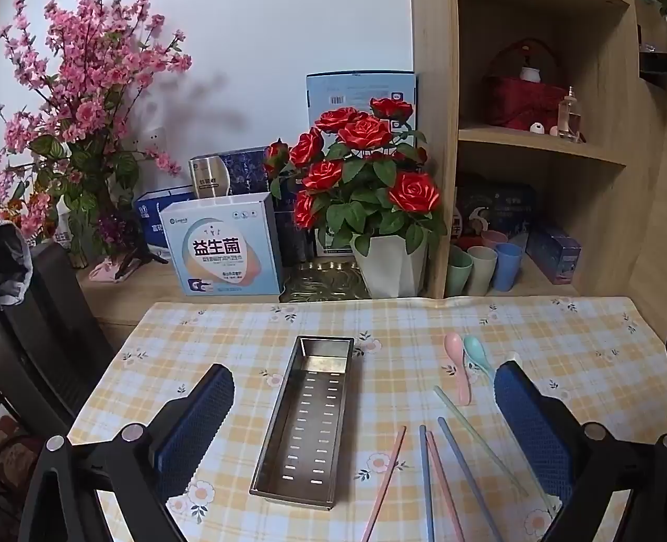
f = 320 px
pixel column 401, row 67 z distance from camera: 730 millimetres
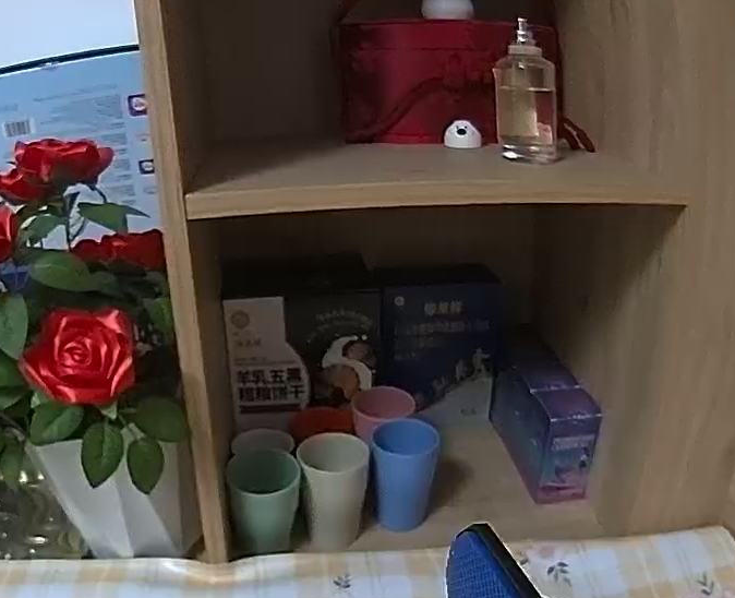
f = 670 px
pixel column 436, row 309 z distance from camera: 826 millimetres
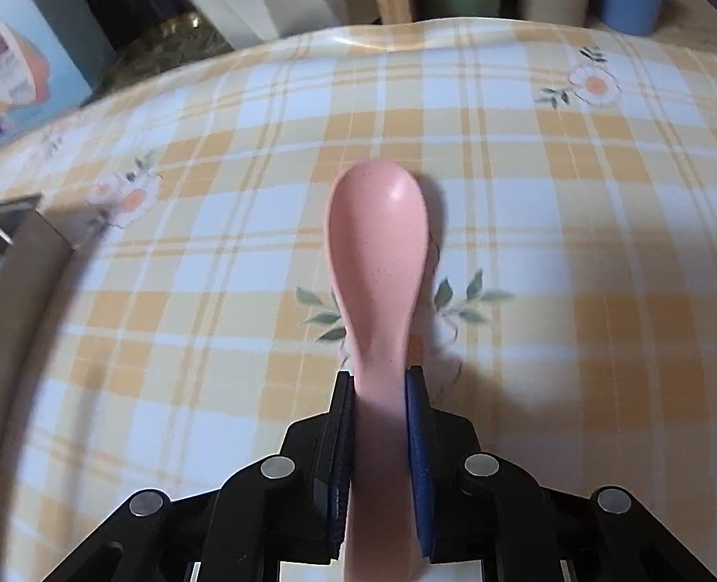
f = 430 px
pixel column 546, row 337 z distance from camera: 130 millimetres
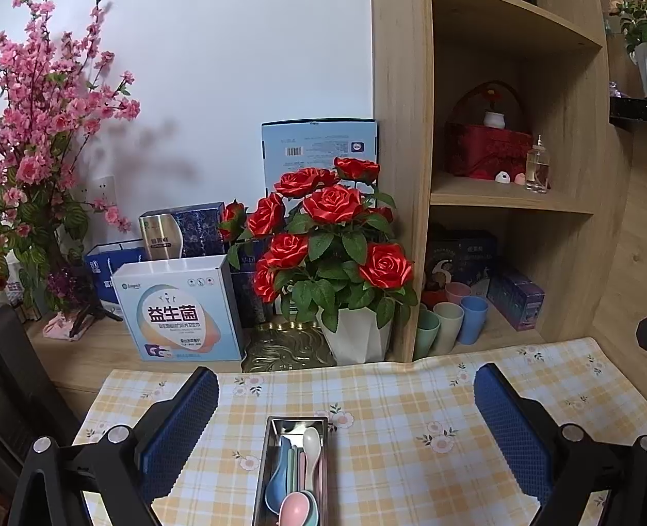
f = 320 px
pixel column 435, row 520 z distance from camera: 306 millimetres
